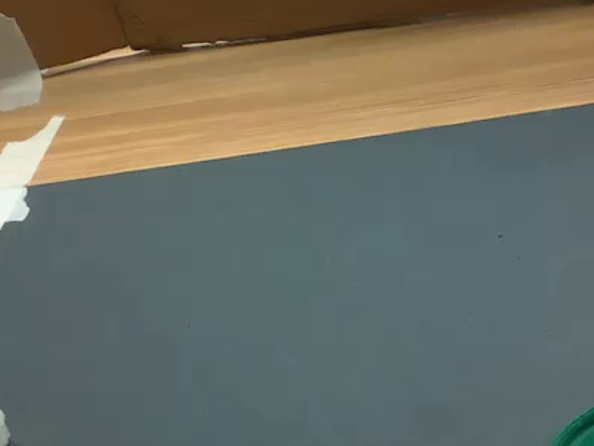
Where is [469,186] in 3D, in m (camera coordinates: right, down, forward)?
(0.085, -0.018, 0.441)

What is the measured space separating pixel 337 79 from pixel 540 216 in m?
0.185

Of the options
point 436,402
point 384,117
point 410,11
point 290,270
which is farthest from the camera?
point 410,11

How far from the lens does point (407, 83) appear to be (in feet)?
1.746

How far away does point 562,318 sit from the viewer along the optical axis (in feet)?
1.191

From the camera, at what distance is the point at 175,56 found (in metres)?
0.621

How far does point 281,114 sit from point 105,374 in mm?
205

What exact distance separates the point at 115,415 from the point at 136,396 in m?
0.011

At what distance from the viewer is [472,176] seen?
1.466 feet

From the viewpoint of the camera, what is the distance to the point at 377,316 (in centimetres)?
38.4

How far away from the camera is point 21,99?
0.615m

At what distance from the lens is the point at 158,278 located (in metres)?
0.434

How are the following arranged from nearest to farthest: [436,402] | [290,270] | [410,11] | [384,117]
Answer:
[436,402], [290,270], [384,117], [410,11]

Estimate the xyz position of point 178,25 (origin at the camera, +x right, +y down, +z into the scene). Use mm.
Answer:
(-82, -136, 614)

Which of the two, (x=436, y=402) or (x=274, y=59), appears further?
(x=274, y=59)

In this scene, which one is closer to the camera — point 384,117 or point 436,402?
point 436,402

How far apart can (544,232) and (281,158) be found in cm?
15.6

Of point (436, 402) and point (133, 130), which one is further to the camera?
point (133, 130)

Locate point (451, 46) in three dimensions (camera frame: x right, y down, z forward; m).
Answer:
(0.097, -0.110, 0.555)

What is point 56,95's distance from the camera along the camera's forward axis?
1.998 ft

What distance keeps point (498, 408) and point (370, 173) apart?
166mm

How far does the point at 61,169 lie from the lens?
0.531 m

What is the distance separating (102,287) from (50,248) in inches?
2.00
